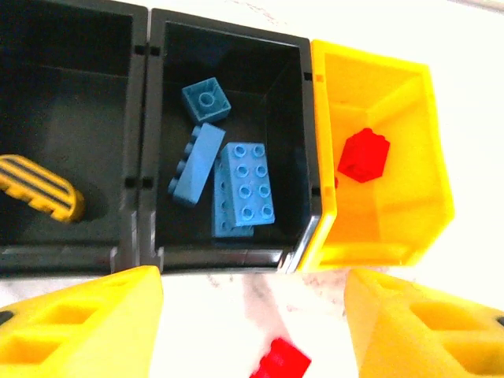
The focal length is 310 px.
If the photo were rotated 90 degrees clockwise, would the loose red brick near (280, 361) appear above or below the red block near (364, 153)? above
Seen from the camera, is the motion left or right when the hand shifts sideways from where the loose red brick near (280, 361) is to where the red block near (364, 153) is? right
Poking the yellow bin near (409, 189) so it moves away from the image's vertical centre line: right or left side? left
